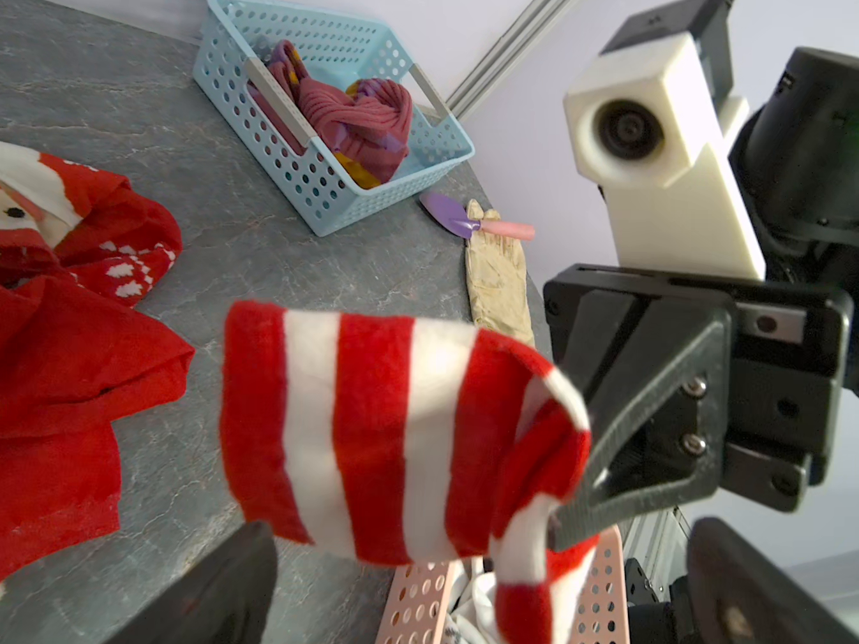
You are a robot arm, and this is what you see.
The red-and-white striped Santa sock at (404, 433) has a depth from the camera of 4 inches.
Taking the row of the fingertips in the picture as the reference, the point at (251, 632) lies below it.
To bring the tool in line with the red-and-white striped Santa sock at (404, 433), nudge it left.
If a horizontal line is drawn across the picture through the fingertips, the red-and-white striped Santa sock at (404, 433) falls above it.
